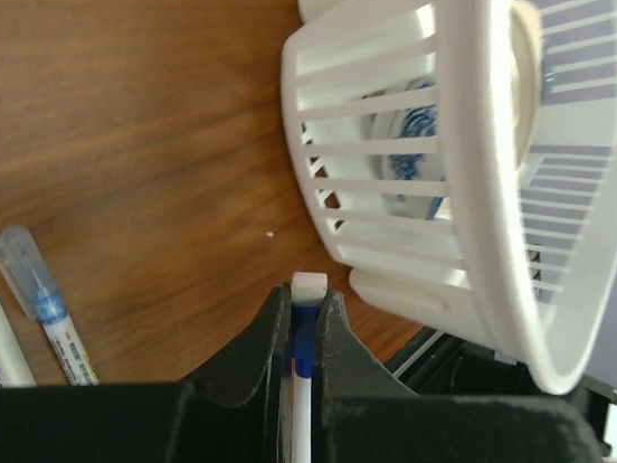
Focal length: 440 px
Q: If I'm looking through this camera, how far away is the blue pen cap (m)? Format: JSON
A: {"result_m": 0.19}
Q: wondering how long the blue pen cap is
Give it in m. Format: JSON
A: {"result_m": 0.03}
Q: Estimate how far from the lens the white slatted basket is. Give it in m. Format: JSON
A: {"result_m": 0.19}
